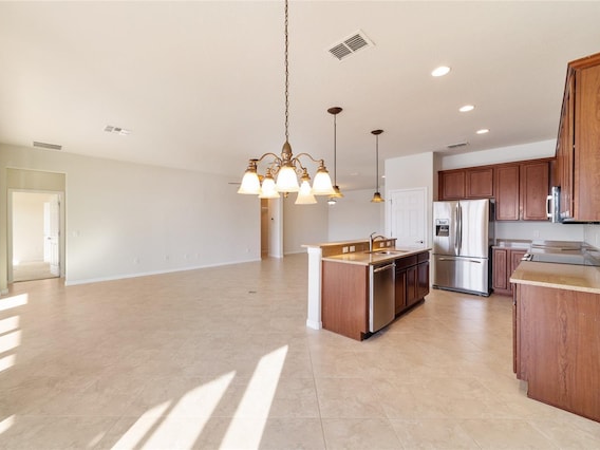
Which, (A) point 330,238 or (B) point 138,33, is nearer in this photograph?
(B) point 138,33

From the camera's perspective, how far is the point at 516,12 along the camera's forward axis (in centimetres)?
200

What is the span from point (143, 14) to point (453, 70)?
2.76 metres

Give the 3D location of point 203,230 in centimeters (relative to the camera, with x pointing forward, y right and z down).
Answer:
(799, -290, 17)

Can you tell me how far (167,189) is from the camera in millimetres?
7219

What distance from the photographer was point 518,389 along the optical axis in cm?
234

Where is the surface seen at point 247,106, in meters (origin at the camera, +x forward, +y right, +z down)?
(3.47, -0.68, -1.52)

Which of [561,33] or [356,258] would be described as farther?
[356,258]

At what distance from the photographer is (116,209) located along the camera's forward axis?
250 inches

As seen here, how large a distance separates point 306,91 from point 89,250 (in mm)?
6044

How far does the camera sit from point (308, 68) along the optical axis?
2.62 metres

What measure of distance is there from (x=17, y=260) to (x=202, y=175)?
673cm

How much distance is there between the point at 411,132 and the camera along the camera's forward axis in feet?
15.0

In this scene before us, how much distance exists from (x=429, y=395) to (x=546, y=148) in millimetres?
5399

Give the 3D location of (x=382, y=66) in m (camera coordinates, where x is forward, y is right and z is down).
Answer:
(2.63, 0.78, -1.51)

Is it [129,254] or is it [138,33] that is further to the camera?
[129,254]

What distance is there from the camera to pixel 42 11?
1847 mm

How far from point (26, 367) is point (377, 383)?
3278 mm

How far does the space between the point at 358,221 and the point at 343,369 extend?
31.2 feet

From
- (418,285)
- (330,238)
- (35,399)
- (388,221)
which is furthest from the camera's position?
(330,238)

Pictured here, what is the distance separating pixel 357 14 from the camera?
1.97m

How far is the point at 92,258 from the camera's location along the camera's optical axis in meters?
6.02

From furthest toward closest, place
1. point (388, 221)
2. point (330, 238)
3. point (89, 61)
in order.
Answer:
point (330, 238) → point (388, 221) → point (89, 61)
